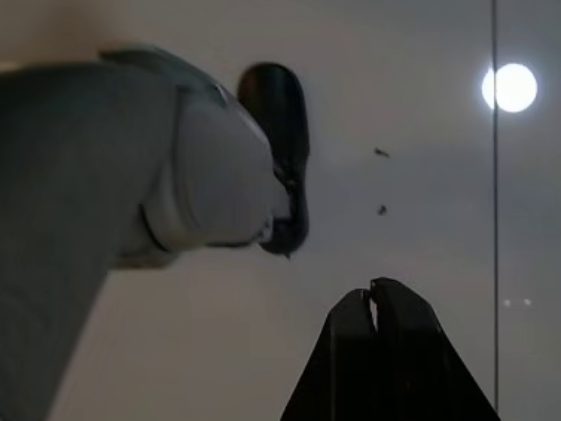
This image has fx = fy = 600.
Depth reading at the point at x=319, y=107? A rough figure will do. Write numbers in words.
sixty-one centimetres

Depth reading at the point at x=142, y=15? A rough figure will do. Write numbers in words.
sixty centimetres

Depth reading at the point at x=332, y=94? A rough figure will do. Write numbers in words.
sixty-one centimetres

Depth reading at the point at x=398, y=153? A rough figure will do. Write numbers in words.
sixty-two centimetres

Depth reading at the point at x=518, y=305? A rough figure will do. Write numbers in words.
sixty-five centimetres

